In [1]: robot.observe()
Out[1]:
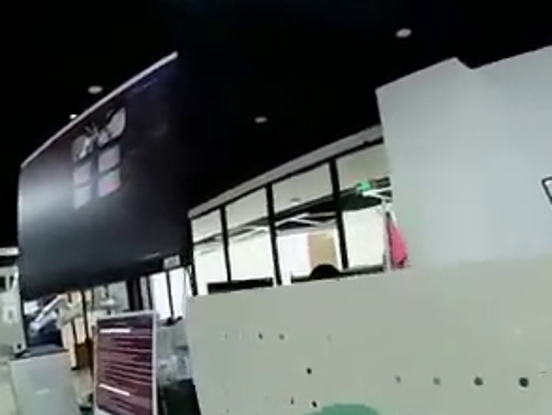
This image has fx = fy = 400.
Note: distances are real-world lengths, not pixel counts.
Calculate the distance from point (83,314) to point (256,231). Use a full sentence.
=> The straight-line distance between point (83,314) and point (256,231) is 2.29 m.
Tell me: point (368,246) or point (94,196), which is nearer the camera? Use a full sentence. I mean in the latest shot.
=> For point (368,246) versus point (94,196), closer to the camera is point (94,196).
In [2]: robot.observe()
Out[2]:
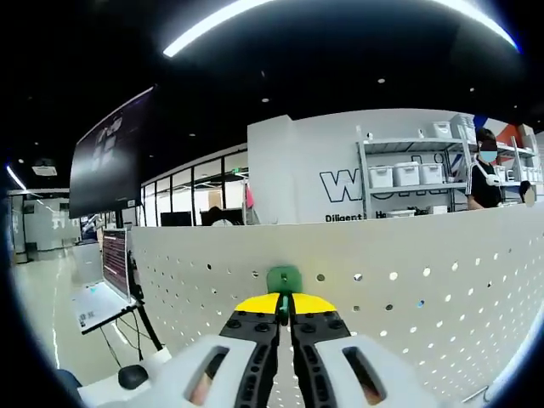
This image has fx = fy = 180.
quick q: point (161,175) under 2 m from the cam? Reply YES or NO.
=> NO.
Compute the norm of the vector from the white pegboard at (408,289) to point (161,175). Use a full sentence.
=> The estimated distance from point (161,175) to the white pegboard at (408,289) is 5.46 m.
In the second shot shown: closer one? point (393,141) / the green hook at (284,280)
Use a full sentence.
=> Comparing point (393,141) with the green hook at (284,280), the nearer to the camera is the green hook at (284,280).
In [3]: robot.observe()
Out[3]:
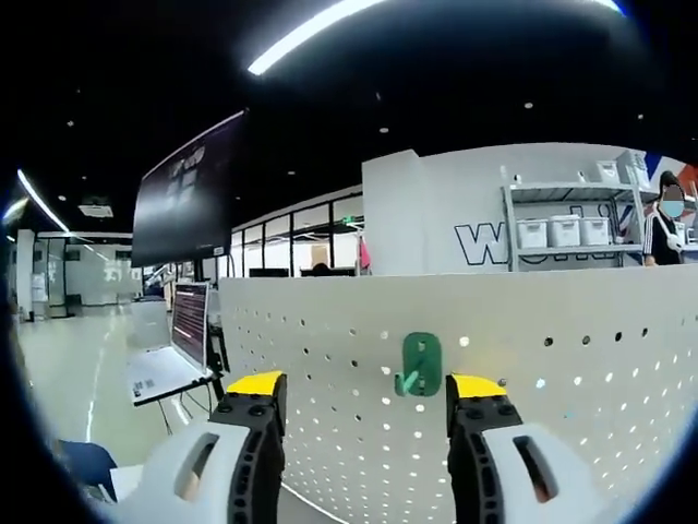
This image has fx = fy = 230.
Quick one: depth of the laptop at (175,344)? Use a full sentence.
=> The laptop at (175,344) appears at a camera distance of 0.58 m.
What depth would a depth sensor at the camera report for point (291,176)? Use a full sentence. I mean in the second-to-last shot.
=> The distance from the camera to point (291,176) is 2.60 m.
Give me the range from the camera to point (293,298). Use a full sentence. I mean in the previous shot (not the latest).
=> Point (293,298) is at a depth of 0.10 m.
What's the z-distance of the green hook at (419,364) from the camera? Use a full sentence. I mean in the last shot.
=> The green hook at (419,364) sits 0.13 m from the camera.
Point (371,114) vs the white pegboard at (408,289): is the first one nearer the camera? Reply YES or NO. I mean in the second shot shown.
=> NO.
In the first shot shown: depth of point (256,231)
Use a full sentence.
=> From where the picture was taken, point (256,231) is about 4.77 m away.
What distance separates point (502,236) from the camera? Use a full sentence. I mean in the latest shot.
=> The depth of point (502,236) is 2.15 m.
